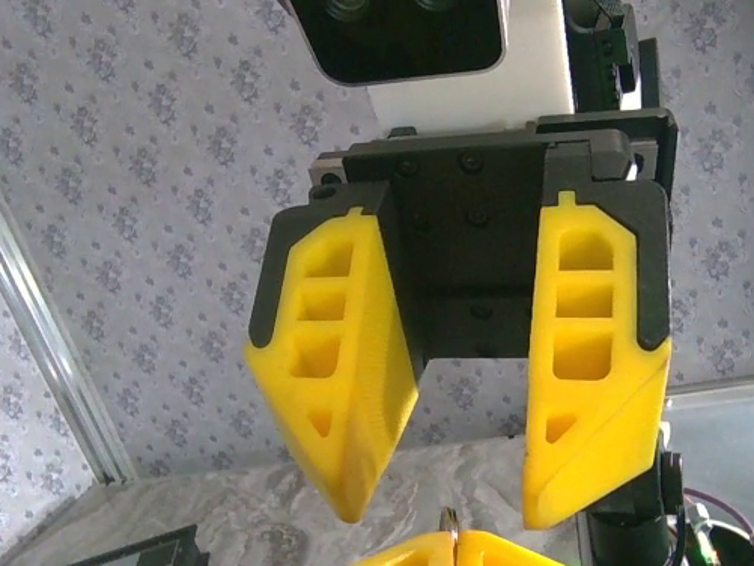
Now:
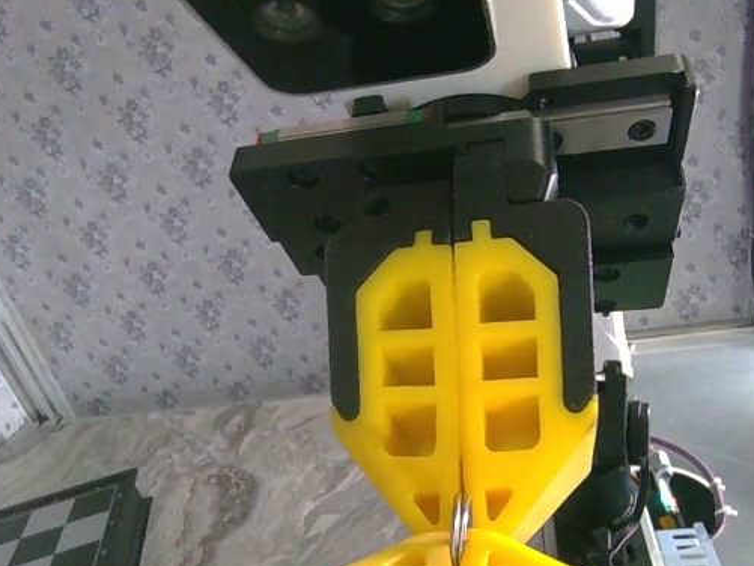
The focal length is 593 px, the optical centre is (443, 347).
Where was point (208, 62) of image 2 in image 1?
[266, 153]
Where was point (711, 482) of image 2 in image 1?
[751, 534]
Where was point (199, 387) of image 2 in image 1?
[252, 448]
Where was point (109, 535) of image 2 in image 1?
out of view
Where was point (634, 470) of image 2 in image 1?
[671, 522]
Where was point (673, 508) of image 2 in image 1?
[714, 560]
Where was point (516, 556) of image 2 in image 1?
on the gripper
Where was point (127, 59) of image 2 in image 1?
[196, 154]
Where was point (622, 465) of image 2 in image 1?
[658, 516]
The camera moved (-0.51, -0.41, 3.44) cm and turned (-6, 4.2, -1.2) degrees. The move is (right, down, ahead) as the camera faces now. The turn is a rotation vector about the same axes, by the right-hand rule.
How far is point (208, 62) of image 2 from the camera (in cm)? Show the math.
In image 1: (266, 153)
Lens distortion: small
With the camera's turn undone = (266, 153) rotated by (6, -4.2, 1.2) degrees = (214, 71)
Shift in y = 71 − 62 = 9 px, too small to triangulate
Depth ≈ 65.9 cm
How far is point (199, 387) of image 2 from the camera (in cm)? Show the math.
In image 1: (252, 448)
Lens distortion: small
With the camera's turn undone = (252, 448) rotated by (6, -4.2, 1.2) degrees = (204, 382)
Shift in x = 204 − 199 = 5 px, too small to triangulate
Depth ≈ 86.9 cm
